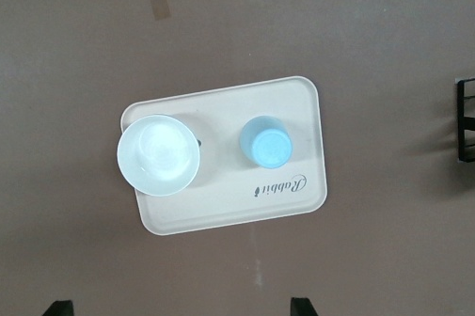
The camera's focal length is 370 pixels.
Question: Does the white bowl at column 159, row 149 lie within pixel columns 0 to width / 2?
Answer: yes

Question: On a round trip from its current spot to the light blue cup and back, does the gripper's outbound leg head left in the camera view?
Answer: no

Question: To nudge the light blue cup with the gripper, which way should the gripper head, right or left, from the camera's view?
Answer: right

